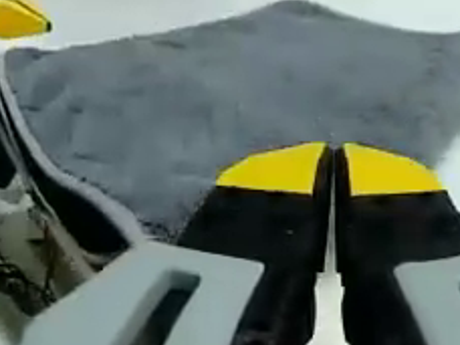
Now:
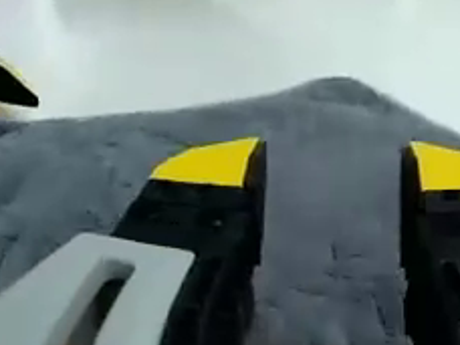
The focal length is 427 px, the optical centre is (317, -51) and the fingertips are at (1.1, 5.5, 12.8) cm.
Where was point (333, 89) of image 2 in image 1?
[290, 6]
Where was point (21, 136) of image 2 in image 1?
[55, 55]
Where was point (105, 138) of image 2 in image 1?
[121, 53]
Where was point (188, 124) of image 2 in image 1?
[183, 35]
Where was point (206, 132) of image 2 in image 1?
[197, 42]
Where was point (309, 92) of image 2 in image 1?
[272, 9]
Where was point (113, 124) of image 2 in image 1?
[122, 45]
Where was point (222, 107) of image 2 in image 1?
[204, 25]
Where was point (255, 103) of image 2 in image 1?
[229, 20]
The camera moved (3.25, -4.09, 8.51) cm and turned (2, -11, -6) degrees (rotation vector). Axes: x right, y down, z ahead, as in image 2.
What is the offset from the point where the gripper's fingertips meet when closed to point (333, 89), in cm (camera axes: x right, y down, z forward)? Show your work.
In image 1: (290, 6)
Lens distortion: too large to triangulate
Depth ~ 34.1 cm
Right of the camera ~ 1.3 cm
Down from the camera ~ 11.6 cm
Offset = (right, down, depth) - fingertips = (1.3, 11.6, 34.1) - (1.1, 5.5, 12.8) = (0.2, 6.1, 21.3) cm
If I closed now, would that point be between the fingertips? no
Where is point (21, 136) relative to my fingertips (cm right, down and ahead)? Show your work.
In image 1: (55, 55)
Lens distortion: too large to triangulate
Depth ~ 18.6 cm
Right of the camera ~ -17.2 cm
Down from the camera ~ 10.8 cm
Offset = (right, down, depth) - fingertips = (-17.2, 10.8, 18.6) - (1.1, 5.5, 12.8) = (-18.3, 5.3, 5.8) cm
If I closed now, would that point be between the fingertips? no
